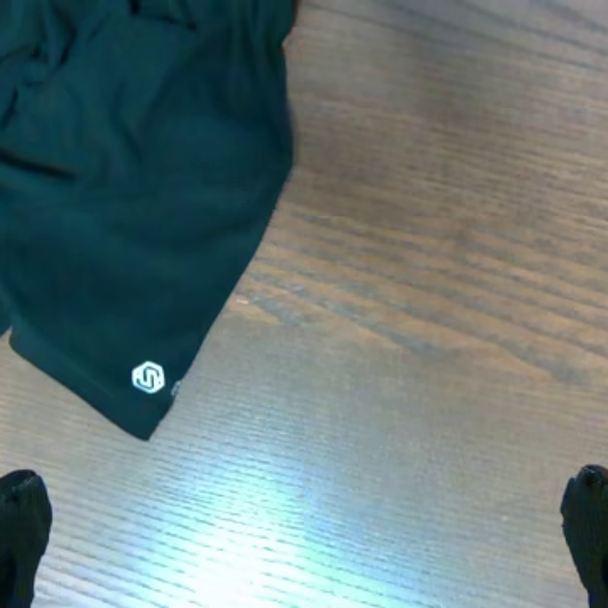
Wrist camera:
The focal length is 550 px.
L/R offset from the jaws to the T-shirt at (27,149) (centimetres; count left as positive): +16.7
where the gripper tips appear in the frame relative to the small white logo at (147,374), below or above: below
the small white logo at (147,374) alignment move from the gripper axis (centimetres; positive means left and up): (+9.2, -10.2)
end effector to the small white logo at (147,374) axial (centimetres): 19.3
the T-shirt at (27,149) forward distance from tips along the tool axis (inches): 10.3
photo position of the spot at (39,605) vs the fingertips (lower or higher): lower
